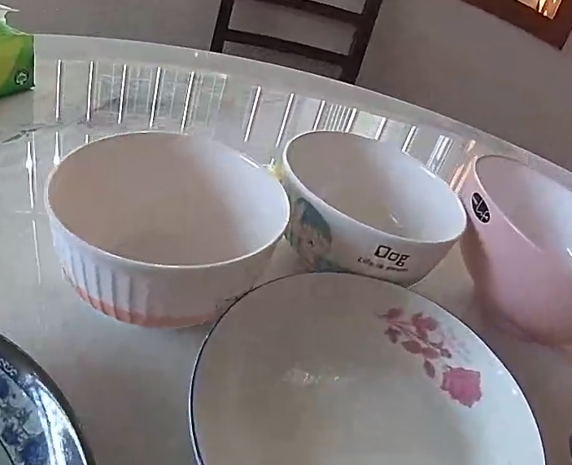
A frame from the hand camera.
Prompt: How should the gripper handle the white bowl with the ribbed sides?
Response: Grip it gently but securely by the rim and keep it from knocking against the other bowls, since it could chip.

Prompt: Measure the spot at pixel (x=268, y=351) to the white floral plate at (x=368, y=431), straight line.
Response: ~6.1 centimetres.

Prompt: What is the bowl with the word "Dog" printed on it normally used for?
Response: A bowl like that is normally used for holding food, such as rice or soup.

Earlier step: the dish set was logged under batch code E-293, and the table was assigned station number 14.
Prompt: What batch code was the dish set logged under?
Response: The dish set was logged under batch code E-293.

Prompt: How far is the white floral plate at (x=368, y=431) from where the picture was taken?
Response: ~22.0 centimetres.

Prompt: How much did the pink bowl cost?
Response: Can't tell from the photo.

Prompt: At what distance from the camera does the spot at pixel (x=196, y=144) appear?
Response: ~27.2 centimetres.

